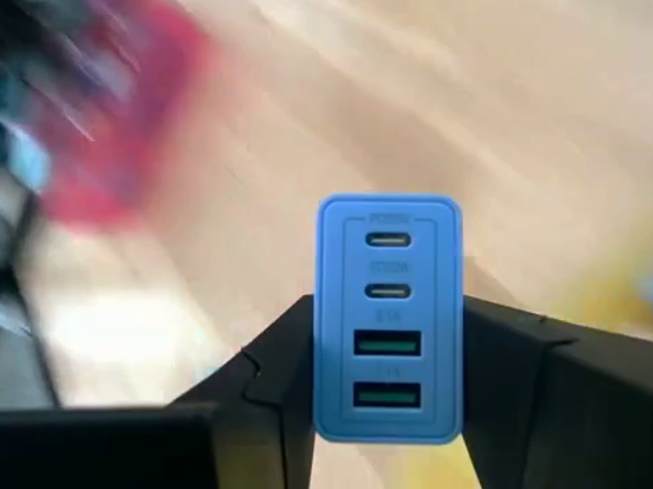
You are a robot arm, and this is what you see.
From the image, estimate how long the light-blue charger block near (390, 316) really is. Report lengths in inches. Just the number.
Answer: 1.8
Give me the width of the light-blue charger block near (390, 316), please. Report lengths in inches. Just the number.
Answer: 1.1
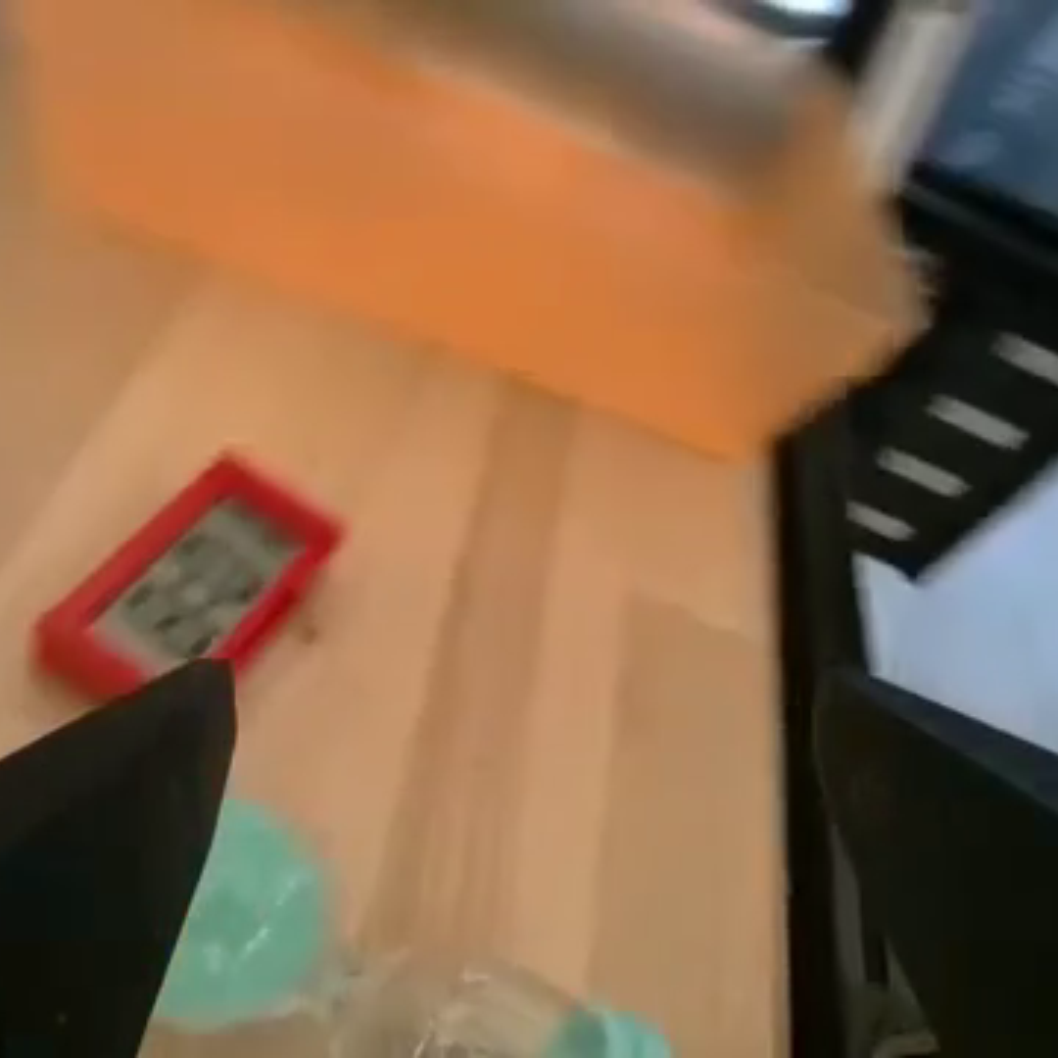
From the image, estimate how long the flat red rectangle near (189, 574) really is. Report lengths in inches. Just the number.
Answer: 2.5
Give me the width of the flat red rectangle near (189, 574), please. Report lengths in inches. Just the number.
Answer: 1.4
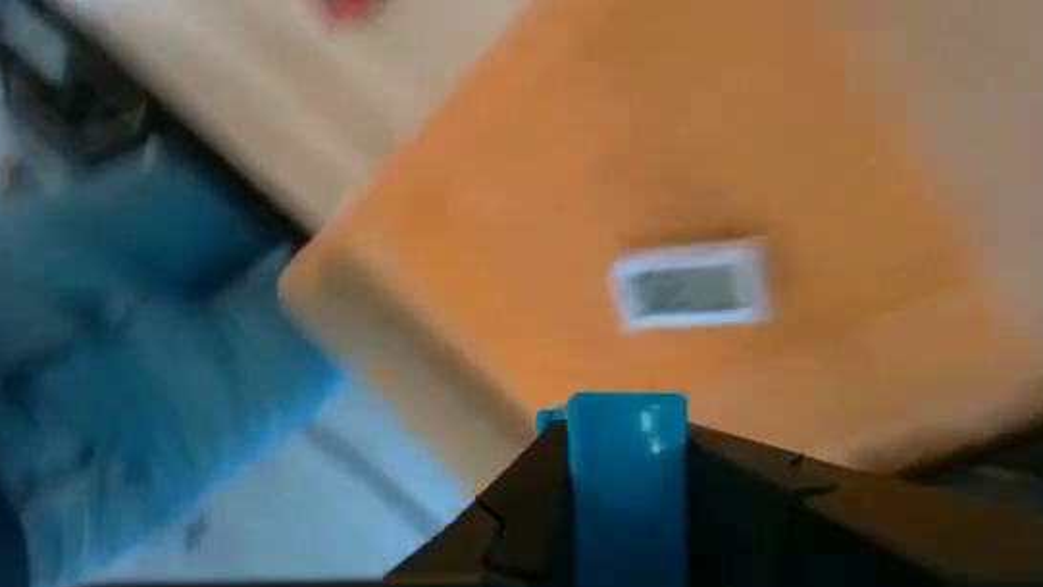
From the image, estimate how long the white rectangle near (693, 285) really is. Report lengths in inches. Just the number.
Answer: 2.7
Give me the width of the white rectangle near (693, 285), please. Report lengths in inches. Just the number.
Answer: 1.5
